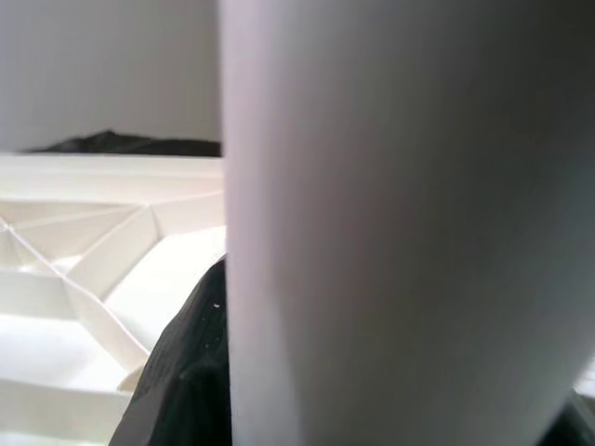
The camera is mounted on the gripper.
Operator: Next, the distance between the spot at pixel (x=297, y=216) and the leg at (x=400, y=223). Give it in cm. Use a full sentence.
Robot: A string stretched from the spot at pixel (x=297, y=216) to the leg at (x=400, y=223) would measure 1.5cm.
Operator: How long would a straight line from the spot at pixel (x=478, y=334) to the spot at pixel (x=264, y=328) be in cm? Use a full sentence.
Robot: From the spot at pixel (x=478, y=334) to the spot at pixel (x=264, y=328) it is 3.4cm.
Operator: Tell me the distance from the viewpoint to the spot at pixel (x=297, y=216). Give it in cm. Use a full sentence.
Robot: From the viewpoint of this photo, the spot at pixel (x=297, y=216) is 5.5cm away.
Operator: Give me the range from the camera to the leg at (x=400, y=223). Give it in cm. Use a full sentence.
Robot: From the lens, the leg at (x=400, y=223) is about 5.2cm away.
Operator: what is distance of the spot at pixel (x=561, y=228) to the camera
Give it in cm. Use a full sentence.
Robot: From the lens, the spot at pixel (x=561, y=228) is about 5.3cm away.
